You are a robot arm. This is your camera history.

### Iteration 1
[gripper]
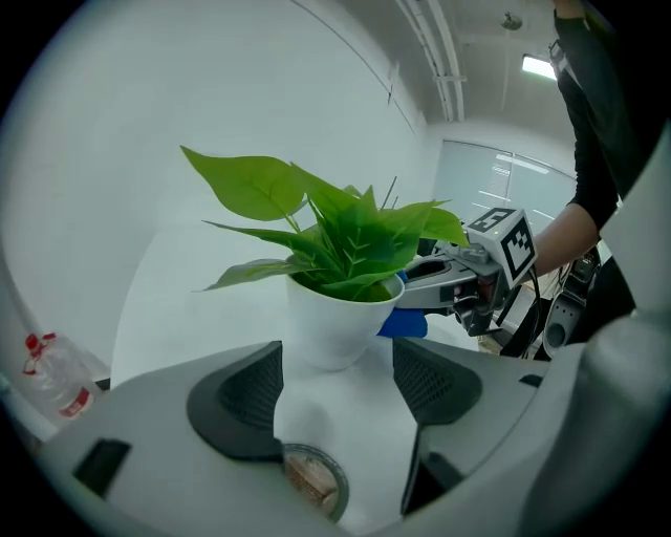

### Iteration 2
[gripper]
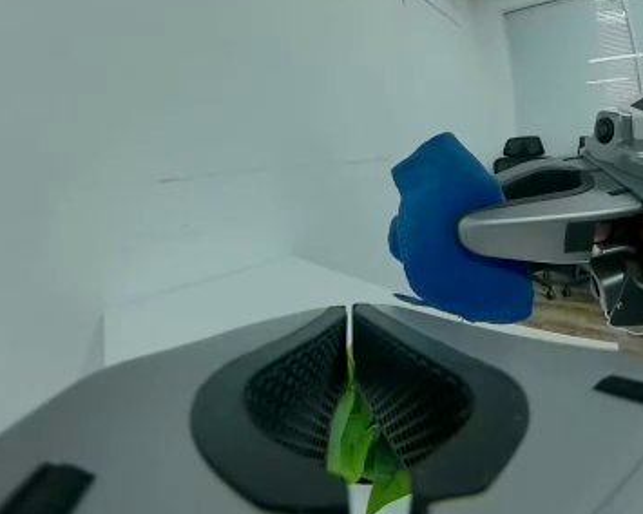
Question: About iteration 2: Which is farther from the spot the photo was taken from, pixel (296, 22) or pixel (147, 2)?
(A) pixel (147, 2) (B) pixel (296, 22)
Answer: (B)

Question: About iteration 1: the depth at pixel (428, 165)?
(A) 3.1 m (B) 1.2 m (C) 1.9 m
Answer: (C)

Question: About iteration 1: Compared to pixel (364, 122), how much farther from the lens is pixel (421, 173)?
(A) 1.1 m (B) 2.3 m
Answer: (A)

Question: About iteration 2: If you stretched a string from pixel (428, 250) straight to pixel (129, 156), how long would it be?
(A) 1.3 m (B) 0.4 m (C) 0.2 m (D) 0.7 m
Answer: (D)

